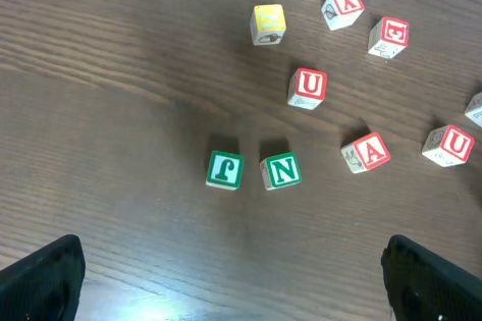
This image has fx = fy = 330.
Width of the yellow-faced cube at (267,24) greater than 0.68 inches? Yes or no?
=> yes
